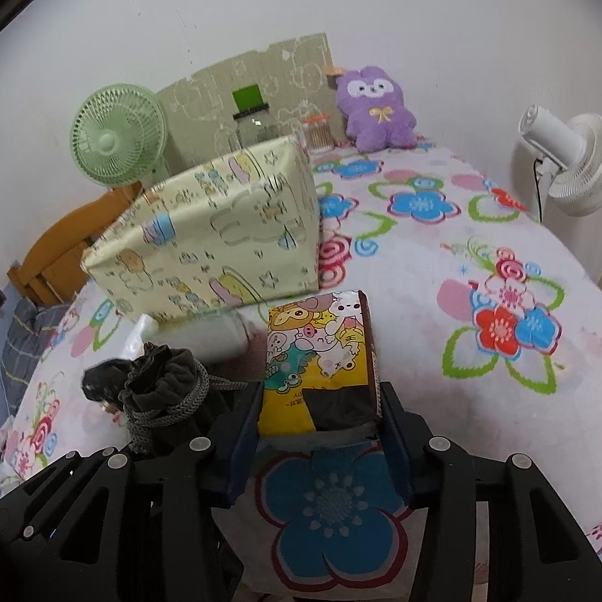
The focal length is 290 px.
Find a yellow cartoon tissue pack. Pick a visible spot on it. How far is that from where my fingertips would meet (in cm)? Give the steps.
Where the fingertips would meet: at (321, 396), depth: about 12.9 cm
Yellow cartoon tissue pack: at (322, 393), depth: about 10.4 cm
Ahead = object depth - fingertip depth = 10.4 - 12.9 = -2.5 cm
Right of the fingertips: about 0.0 cm
Down from the fingertips: about -0.8 cm
Total distance = sqrt(ahead^2 + right^2 + down^2) = sqrt((-2.5)^2 + 0.0^2 + (-0.8)^2) = 2.6 cm
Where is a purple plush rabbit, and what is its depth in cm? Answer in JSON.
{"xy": [371, 101], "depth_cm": 40.8}
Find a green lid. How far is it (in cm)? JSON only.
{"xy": [247, 97], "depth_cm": 39.1}
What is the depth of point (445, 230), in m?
0.240
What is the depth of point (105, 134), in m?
0.313
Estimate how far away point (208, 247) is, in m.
0.185
